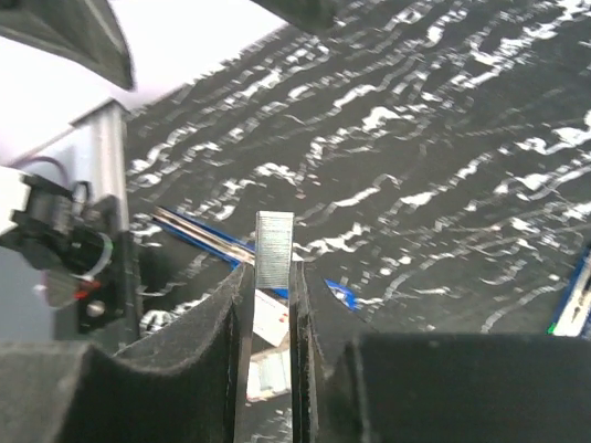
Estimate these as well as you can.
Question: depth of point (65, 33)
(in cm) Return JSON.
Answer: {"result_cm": 13.6}

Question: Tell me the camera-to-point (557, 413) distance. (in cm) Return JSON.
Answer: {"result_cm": 3.1}

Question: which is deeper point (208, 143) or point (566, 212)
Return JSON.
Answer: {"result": "point (208, 143)"}

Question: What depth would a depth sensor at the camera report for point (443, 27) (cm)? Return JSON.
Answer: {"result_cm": 54.7}

